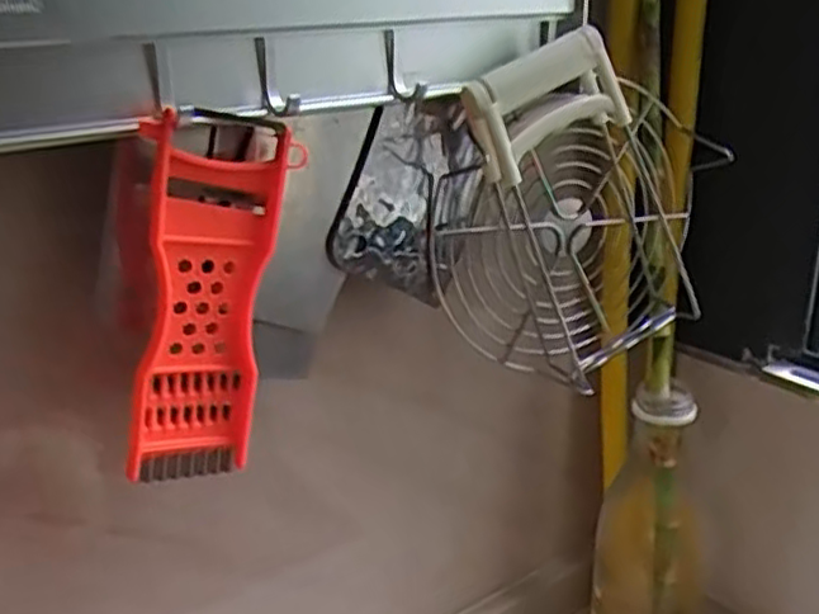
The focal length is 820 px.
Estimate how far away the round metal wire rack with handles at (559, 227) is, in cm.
48.5
